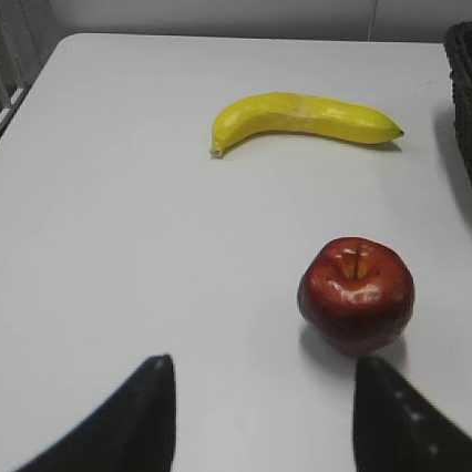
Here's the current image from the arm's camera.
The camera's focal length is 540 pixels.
Looking down the gripper's axis, how far ahead of the tips is the dark red apple?
Answer:
~19.3 cm
Looking down the gripper's axis, how far ahead of the tips is the banana?
Answer:
~41.6 cm
Where is the dark red apple left-right relative to the gripper fingers, and how far?
Answer:
5.8 cm right
